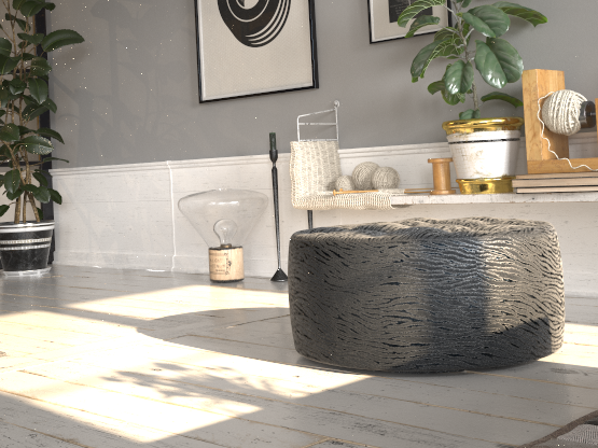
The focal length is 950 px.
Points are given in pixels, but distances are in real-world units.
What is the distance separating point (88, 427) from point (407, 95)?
2465 millimetres

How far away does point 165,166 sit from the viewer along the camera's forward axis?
17.0 feet

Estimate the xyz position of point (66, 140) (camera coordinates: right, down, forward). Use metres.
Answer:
(-1.45, -0.52, 5.83)

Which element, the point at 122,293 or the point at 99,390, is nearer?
the point at 99,390

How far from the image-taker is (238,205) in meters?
4.33

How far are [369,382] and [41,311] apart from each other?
6.22ft

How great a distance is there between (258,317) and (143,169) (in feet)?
7.03

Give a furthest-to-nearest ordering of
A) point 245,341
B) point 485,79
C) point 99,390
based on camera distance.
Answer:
1. point 485,79
2. point 245,341
3. point 99,390

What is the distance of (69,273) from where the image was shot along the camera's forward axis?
5.33 m

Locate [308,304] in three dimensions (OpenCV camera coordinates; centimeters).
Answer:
(2, 20, 247)

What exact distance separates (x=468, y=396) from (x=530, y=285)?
380 mm

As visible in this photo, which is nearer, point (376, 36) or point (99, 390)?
point (99, 390)

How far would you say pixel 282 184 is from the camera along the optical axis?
4.61 m

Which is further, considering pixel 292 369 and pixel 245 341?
pixel 245 341

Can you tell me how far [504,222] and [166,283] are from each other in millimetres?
2323

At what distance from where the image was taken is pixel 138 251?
541 cm

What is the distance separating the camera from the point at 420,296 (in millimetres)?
2298

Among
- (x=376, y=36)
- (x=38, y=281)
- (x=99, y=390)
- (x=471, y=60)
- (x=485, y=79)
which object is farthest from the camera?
(x=38, y=281)

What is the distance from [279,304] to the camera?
12.1 ft

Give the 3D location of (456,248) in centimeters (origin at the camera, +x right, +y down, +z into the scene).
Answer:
(37, 6, 230)

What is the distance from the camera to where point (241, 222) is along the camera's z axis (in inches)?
173

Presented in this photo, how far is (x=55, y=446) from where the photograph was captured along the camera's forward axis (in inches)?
73.5

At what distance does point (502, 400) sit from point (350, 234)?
565mm
